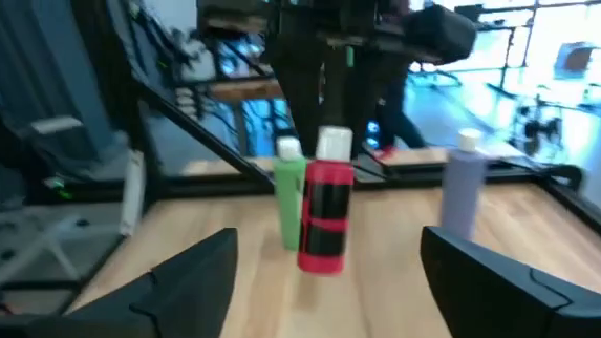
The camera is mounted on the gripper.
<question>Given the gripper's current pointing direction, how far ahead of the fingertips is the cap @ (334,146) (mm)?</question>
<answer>122 mm.</answer>
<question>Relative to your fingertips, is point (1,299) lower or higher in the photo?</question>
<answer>Lower.</answer>
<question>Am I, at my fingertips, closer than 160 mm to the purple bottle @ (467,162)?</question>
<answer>No.</answer>
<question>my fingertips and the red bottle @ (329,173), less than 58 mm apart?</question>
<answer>No.</answer>
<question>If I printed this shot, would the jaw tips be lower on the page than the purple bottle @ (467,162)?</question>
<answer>Yes.</answer>
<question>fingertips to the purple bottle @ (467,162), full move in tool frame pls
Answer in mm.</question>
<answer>197 mm to the right, 70 mm down, 326 mm forward.</answer>
